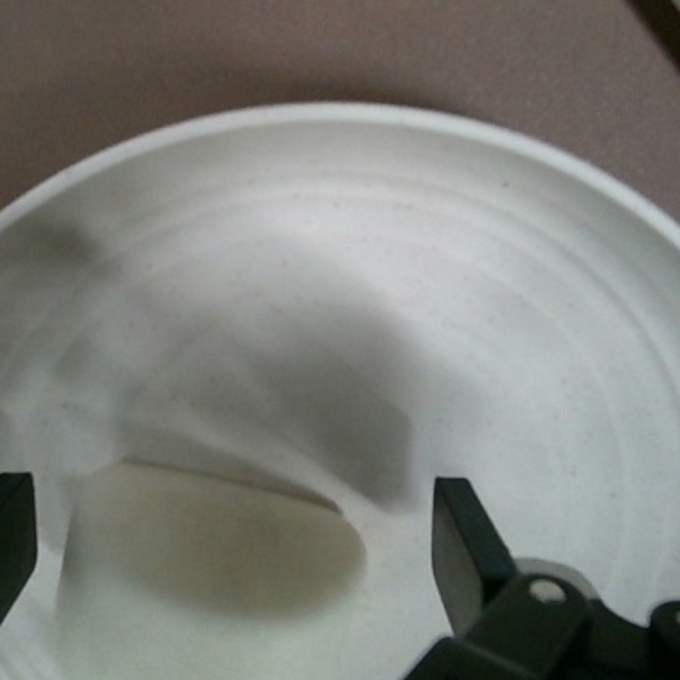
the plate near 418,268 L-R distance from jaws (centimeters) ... right 3.9
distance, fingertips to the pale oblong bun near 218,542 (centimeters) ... 0.6
